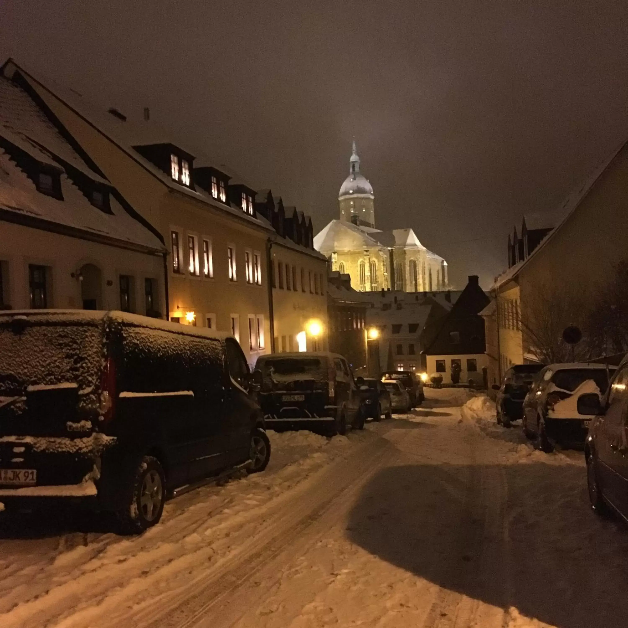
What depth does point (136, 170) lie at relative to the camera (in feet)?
77.1

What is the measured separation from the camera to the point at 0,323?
659cm

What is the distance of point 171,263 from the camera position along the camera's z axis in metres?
24.4

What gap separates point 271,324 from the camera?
1363 inches

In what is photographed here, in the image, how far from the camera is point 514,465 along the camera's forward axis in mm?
10977

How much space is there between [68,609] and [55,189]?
1613 centimetres

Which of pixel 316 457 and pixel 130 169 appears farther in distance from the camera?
pixel 130 169

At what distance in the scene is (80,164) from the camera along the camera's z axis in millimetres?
21984

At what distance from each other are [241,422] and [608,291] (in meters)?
20.4

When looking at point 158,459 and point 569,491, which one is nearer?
point 158,459

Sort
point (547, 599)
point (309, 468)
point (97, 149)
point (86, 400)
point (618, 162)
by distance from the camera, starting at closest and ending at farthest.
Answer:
point (547, 599) < point (86, 400) < point (309, 468) < point (97, 149) < point (618, 162)

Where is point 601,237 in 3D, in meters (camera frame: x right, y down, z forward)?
(12.10, -3.22, 30.00)

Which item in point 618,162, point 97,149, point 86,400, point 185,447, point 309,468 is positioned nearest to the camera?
point 86,400

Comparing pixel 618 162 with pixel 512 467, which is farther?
pixel 618 162

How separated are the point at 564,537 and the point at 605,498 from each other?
58cm

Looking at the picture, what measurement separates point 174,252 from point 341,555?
65.2ft

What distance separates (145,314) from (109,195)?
3974 mm

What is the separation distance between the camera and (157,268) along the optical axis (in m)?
23.1

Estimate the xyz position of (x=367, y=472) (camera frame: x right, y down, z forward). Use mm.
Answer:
(786, 2306, 10398)

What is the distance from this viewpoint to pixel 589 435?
297 inches

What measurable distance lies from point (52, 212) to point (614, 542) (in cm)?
1502

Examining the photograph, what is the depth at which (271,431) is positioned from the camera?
14195mm

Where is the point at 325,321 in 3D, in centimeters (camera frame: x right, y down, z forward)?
(74, 51, 4597)
